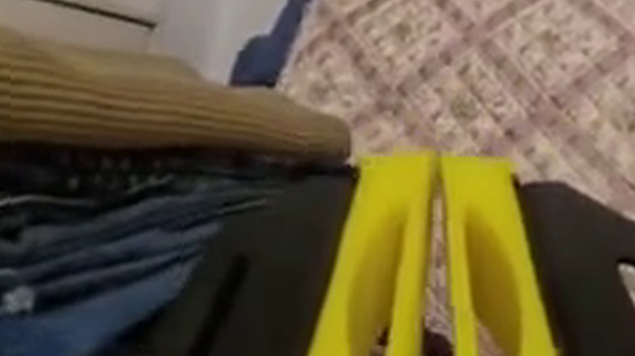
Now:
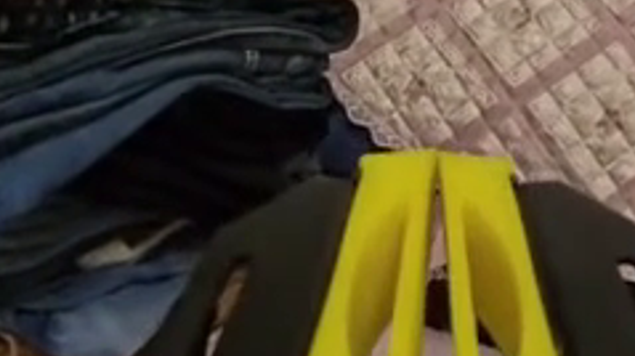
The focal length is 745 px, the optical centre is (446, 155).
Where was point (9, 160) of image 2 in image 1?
[74, 307]
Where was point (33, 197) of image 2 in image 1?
[94, 343]
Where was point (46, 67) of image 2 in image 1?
[109, 224]
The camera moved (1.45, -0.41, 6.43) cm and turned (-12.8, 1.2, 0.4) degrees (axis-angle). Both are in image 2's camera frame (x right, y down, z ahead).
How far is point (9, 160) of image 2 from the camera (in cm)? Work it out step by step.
In image 1: (74, 307)
Lens distortion: too large to triangulate
Estimated depth ≈ 56.8 cm
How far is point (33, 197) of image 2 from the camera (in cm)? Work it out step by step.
In image 1: (94, 343)
Lens distortion: too large to triangulate
Estimated depth ≈ 56.6 cm
